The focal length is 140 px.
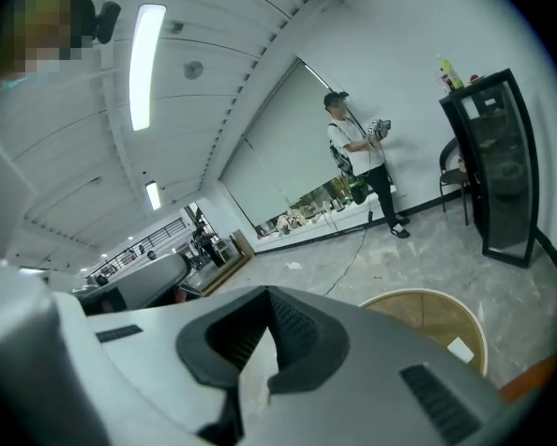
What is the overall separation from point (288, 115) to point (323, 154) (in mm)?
831

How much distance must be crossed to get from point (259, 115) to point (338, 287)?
2821 mm

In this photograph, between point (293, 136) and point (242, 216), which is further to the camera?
point (242, 216)

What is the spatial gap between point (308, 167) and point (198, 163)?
2.59 metres

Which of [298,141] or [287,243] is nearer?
[298,141]

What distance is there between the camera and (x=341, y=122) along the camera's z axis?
120.2cm

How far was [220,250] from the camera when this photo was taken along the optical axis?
458.8 cm

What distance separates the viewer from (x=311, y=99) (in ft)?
5.07

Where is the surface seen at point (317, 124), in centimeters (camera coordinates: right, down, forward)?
(56.3, -138.1, 172.0)

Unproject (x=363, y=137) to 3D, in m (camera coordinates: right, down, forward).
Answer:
(0.915, -0.898, 1.249)

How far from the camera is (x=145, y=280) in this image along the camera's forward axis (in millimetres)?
83

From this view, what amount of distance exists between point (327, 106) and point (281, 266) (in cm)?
247.9

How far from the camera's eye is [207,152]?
2.79m

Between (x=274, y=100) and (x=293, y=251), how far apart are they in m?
2.77

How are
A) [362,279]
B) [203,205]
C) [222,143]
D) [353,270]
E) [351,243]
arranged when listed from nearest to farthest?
[362,279], [353,270], [351,243], [222,143], [203,205]

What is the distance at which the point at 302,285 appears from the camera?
5.657 feet

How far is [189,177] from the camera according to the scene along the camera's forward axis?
10.489 ft

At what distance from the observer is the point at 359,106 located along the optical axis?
119.3cm

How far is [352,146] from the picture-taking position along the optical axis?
120.5cm

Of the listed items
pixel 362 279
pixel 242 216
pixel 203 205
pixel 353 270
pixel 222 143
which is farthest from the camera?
pixel 203 205

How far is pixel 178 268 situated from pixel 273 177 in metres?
2.75

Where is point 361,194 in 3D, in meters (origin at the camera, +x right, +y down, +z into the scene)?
(0.971, -0.321, 1.515)

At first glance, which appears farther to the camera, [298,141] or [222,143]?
[222,143]
